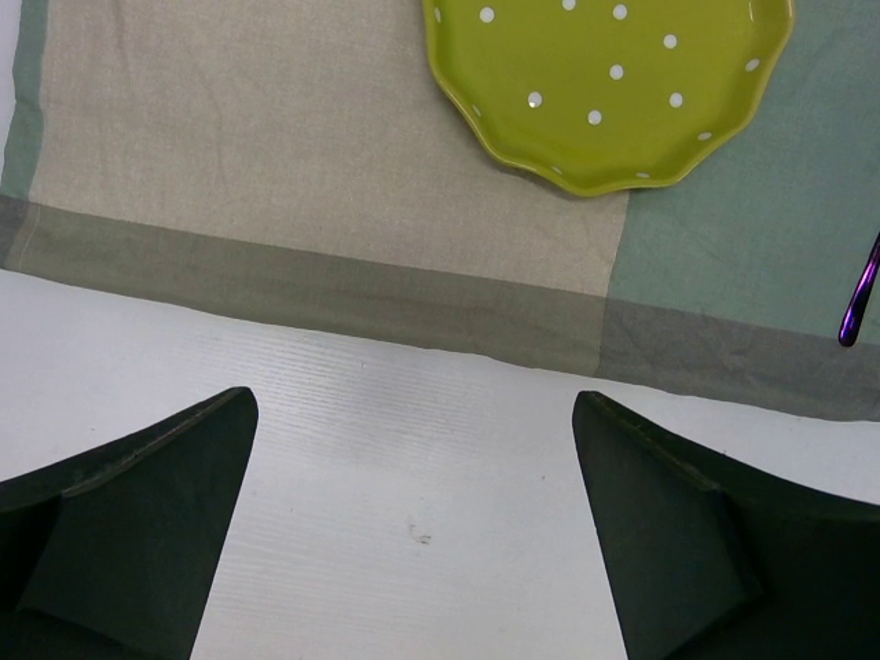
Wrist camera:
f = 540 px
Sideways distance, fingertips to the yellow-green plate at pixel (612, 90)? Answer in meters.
It comes to 0.101 m right.
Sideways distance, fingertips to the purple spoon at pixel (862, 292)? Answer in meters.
It comes to 0.269 m right.
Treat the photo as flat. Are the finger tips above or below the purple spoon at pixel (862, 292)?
In the photo, the finger tips are below the purple spoon at pixel (862, 292).
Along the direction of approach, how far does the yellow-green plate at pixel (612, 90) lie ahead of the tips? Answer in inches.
Still 8.1 in.
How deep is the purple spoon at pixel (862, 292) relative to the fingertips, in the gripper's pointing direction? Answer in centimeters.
15.0 cm or so.
